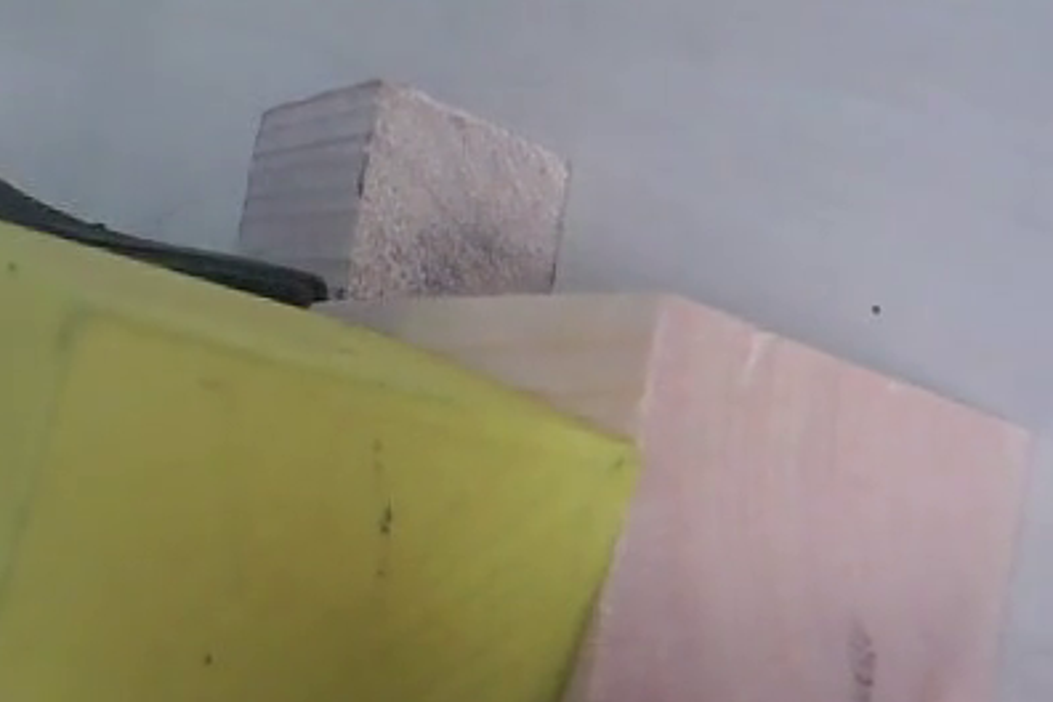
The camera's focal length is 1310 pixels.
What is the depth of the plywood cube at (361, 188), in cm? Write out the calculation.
Physical size ~ 6.8 cm
Edge pixels: (248, 179), (563, 205)
Size in the image = sqrt((563 - 248)**2 + (205 - 179)**2) = 316 px
Depth = focal length * physical size / size in the image = 1310 * 6.8 / 316 = 28.2 cm
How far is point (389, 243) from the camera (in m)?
0.260
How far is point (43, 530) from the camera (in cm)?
10.7
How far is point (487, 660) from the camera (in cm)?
13.8
